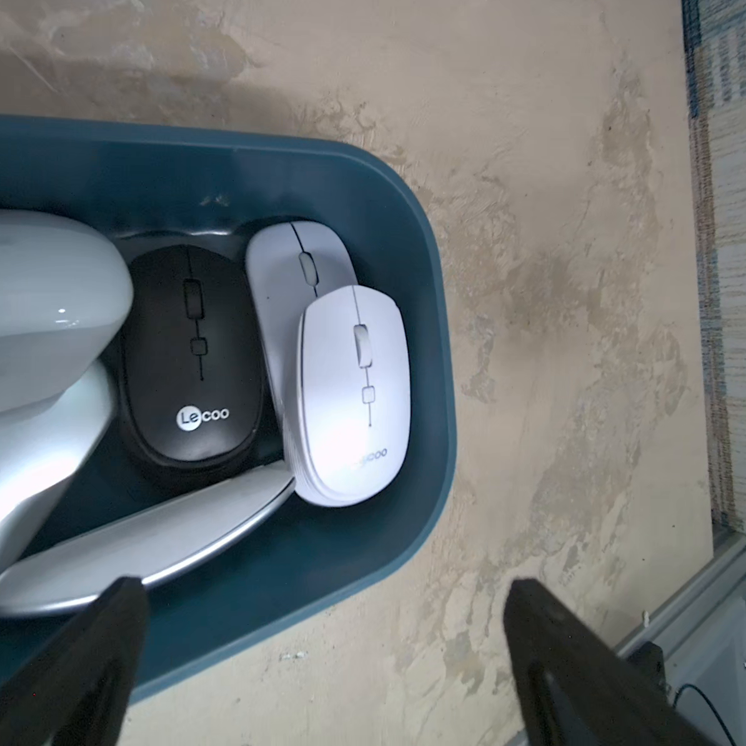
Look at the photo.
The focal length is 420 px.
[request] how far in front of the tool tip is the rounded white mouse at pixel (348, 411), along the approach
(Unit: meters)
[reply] 0.090 meters
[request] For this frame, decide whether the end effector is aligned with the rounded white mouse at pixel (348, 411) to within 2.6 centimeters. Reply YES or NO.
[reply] YES
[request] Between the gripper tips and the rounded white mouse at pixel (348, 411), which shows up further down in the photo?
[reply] the gripper tips
